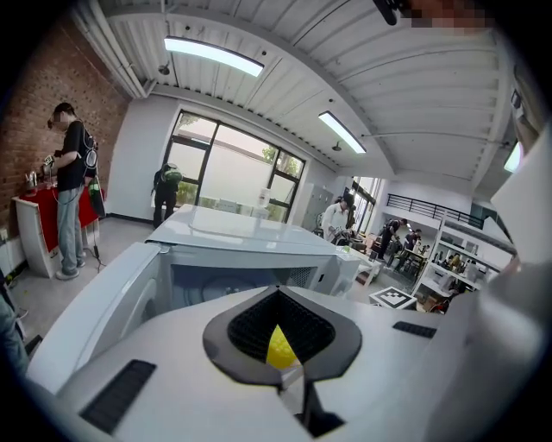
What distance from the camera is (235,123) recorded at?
100.15 inches

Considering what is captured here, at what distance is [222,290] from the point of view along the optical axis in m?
0.35

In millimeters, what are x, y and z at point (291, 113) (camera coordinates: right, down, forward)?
(290, -2213, 2179)

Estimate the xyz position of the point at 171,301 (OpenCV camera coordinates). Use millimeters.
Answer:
(-158, 119, 146)

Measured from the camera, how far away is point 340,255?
311 mm

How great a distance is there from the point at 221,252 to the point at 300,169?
417.5cm

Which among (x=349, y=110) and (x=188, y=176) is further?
(x=188, y=176)

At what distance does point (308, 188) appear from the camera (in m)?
3.56

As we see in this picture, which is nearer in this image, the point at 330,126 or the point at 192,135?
the point at 330,126

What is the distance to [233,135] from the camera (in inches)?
109.87

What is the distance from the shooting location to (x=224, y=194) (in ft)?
10.21

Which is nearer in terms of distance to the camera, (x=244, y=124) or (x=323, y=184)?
(x=244, y=124)

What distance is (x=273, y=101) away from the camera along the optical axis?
6.286ft

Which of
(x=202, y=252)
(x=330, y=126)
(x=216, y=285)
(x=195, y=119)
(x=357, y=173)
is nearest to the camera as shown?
(x=202, y=252)

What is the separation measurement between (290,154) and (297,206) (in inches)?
61.53

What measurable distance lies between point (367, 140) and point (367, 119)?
0.67 m

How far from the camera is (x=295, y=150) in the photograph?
11.018 feet

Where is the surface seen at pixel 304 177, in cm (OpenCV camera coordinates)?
(85.1, -137.2, 377.2)

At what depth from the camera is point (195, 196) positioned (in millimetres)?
2770

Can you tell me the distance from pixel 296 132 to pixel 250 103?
130.2 cm

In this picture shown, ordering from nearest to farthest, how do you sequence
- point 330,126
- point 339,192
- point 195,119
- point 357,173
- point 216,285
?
point 216,285 < point 330,126 < point 195,119 < point 357,173 < point 339,192

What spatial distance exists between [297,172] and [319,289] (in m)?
4.01

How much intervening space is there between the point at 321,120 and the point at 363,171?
211.2 centimetres
